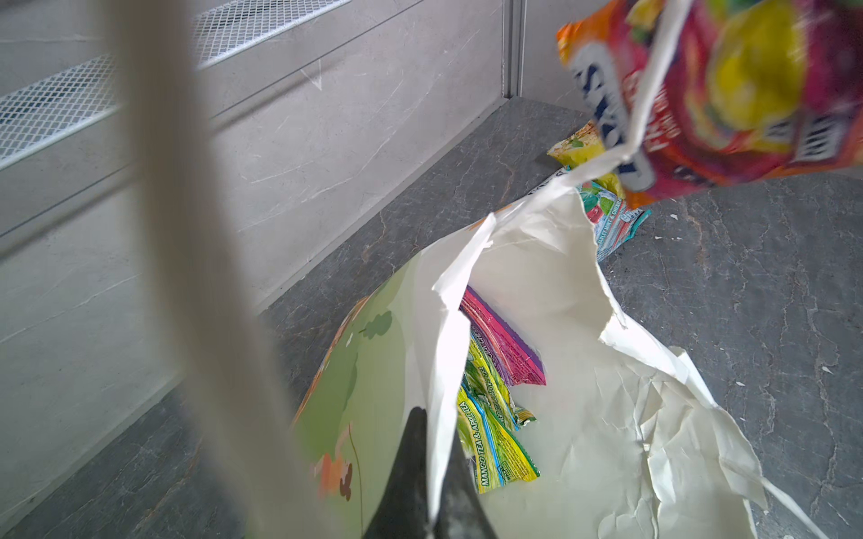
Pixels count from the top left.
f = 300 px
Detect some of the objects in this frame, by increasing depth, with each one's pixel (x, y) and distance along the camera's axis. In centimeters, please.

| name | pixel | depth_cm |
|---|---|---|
| yellow green candy packet | [497, 459] | 25.9 |
| pink candy packet | [517, 363] | 26.2 |

